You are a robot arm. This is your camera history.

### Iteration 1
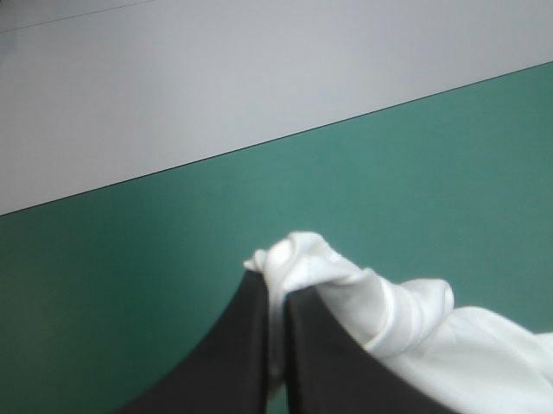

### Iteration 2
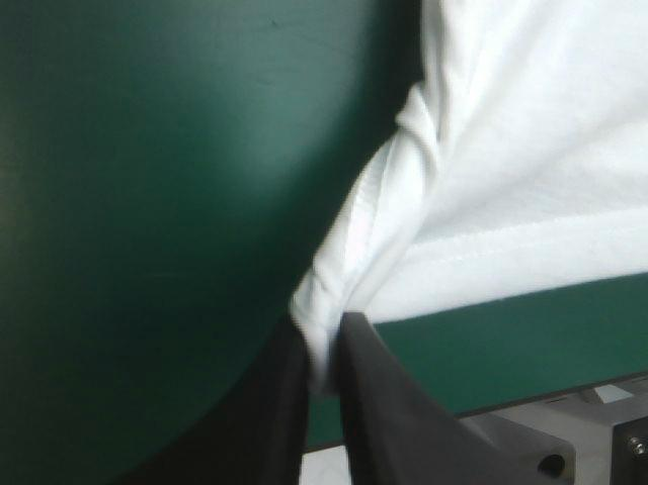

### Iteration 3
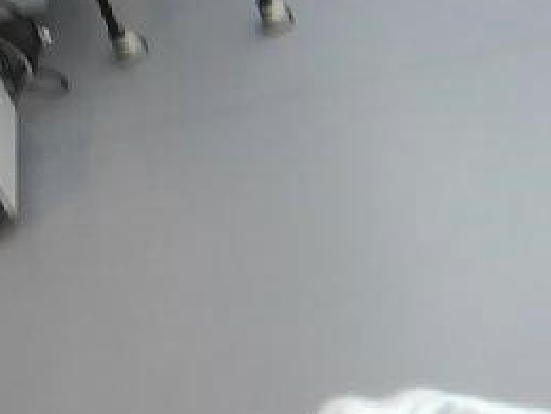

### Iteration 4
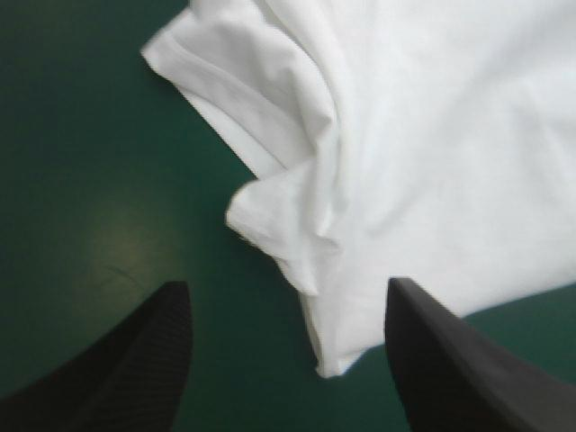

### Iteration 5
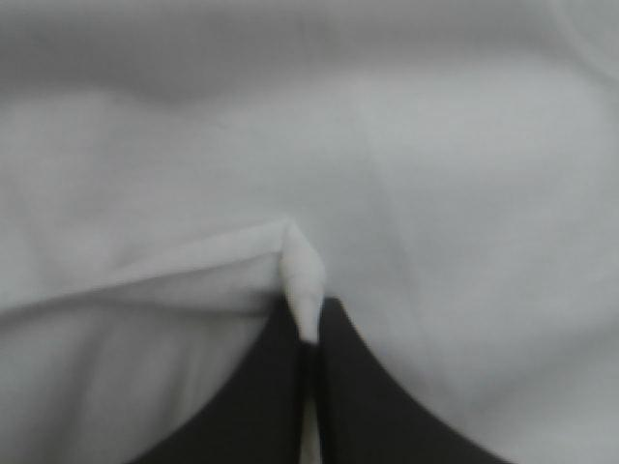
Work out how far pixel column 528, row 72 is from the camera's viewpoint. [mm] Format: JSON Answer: {"value_mm": 113}
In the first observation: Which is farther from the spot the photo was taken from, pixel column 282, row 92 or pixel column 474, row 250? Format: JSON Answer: {"value": "pixel column 282, row 92"}
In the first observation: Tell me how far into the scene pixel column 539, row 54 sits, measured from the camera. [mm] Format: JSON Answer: {"value_mm": 663}
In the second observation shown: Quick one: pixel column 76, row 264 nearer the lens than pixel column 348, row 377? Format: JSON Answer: {"value": false}
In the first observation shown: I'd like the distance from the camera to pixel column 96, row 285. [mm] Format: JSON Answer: {"value_mm": 457}
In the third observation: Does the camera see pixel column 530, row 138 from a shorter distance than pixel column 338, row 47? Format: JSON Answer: {"value": true}
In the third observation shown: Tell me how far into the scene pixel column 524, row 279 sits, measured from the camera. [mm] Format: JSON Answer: {"value_mm": 1606}
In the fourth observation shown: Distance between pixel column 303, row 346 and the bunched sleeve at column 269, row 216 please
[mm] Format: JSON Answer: {"value_mm": 80}
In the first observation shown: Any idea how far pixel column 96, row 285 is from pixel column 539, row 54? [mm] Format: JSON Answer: {"value_mm": 702}
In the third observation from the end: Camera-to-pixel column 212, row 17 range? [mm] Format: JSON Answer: {"value_mm": 2456}
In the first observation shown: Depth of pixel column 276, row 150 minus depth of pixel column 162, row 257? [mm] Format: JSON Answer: {"value_mm": 84}
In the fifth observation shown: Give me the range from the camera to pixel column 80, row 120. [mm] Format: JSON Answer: {"value_mm": 109}
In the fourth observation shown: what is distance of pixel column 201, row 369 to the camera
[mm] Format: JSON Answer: {"value_mm": 264}
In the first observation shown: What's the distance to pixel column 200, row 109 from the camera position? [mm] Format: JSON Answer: {"value_mm": 607}
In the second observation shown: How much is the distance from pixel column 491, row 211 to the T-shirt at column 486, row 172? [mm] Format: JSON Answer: {"value_mm": 17}
